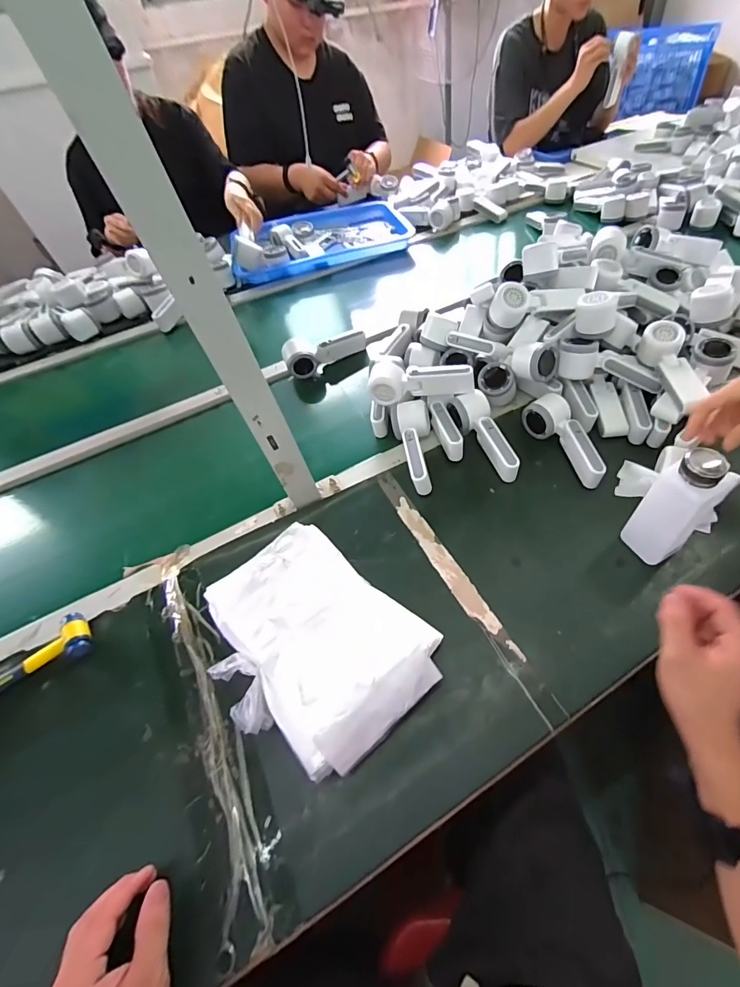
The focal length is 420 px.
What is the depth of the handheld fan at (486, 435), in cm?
64.6
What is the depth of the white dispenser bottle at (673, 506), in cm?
48.7
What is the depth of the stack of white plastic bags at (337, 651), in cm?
46.5
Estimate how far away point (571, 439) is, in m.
0.606
